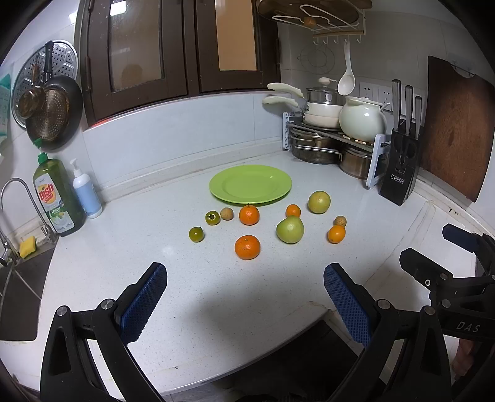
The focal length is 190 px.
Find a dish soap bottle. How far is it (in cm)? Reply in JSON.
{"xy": [83, 186], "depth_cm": 38.2}
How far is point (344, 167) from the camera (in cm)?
57.7
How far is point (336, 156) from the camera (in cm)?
62.6
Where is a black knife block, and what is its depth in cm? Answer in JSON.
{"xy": [404, 155], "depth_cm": 34.2}
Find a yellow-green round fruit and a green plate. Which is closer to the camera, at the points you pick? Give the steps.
Yellow-green round fruit: pixel (318, 203), depth ≈ 38.3 cm
Green plate: pixel (244, 183), depth ≈ 52.9 cm
Compare the depths: 38.3 < 52.9
Closer: yellow-green round fruit
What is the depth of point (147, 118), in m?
0.47
